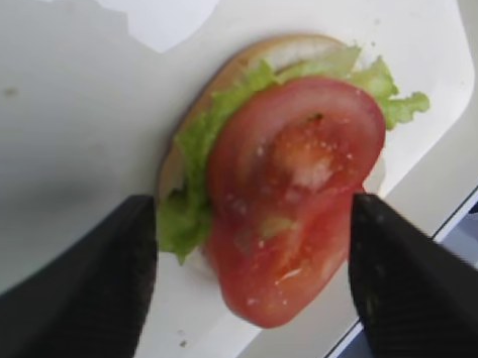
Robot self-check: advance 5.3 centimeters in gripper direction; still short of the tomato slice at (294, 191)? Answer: No.
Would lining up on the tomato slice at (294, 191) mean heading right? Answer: Yes.
